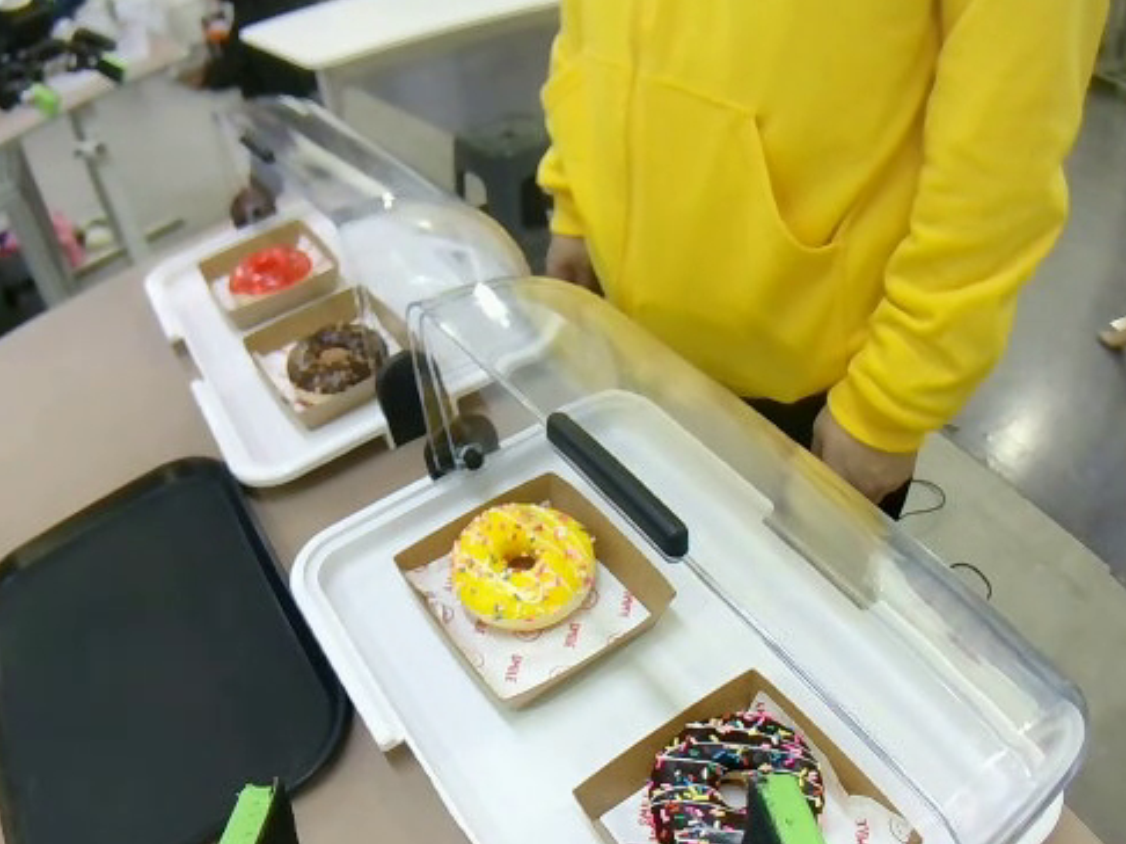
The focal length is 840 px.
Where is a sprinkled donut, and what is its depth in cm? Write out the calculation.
Location: (522, 564)
Edge pixels: (450, 568), (594, 568)
Size in the image = 594 - 450 = 144 px
Physical size: about 9.1 cm
Distance from the camera = focal length * physical size / size in the image = 840 * 9.1 / 144 = 53.1 cm
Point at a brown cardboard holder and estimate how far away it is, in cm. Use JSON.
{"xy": [550, 488], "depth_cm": 58.9}
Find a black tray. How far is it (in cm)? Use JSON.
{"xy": [151, 673], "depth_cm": 53.9}
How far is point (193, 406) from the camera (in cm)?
73.3
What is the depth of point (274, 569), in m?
0.586
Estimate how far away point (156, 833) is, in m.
0.460
